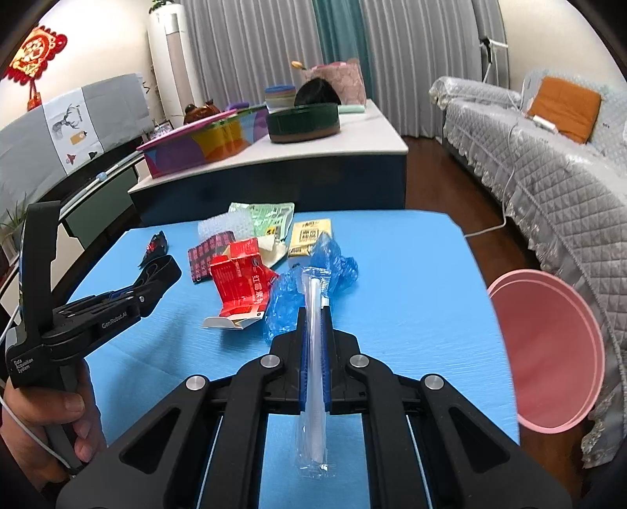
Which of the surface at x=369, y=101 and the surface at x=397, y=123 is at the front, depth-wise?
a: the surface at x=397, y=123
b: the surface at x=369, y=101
b
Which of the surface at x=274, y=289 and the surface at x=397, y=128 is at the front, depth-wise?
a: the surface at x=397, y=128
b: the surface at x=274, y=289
b
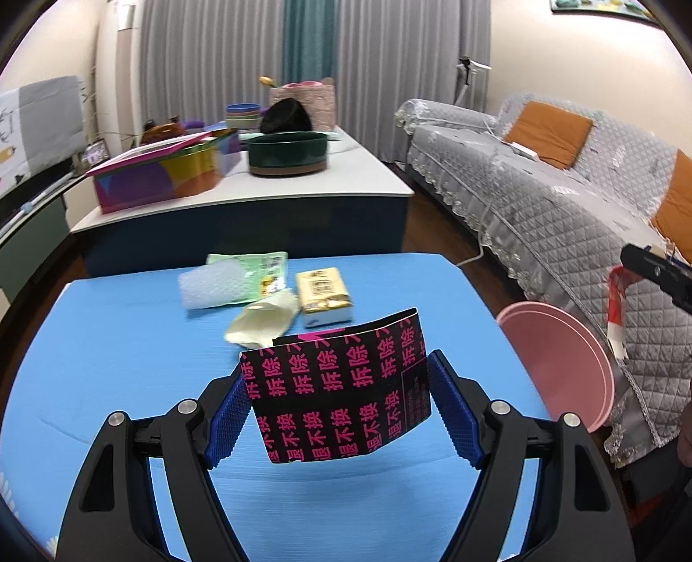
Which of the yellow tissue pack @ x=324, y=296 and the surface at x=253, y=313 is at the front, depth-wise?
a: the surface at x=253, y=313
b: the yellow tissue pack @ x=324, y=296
a
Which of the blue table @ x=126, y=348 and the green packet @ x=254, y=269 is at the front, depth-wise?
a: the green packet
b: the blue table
b
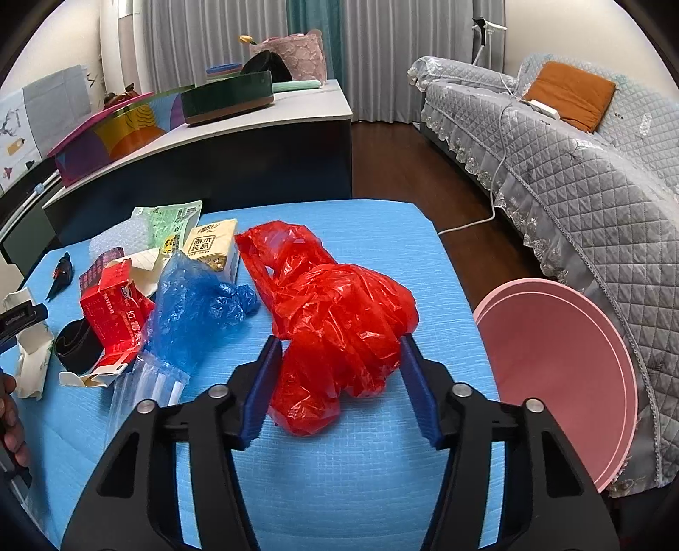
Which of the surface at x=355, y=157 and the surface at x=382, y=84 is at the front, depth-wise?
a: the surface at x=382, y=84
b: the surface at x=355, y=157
b
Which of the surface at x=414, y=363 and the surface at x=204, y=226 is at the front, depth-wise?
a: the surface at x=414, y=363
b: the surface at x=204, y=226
a
